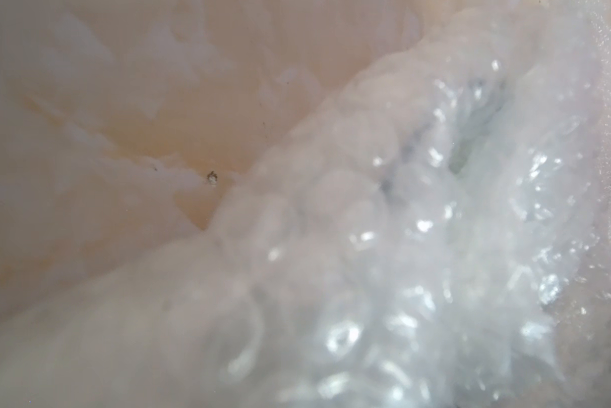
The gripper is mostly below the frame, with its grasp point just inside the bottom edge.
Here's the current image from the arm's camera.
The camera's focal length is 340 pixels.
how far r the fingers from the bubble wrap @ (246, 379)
4.4 cm

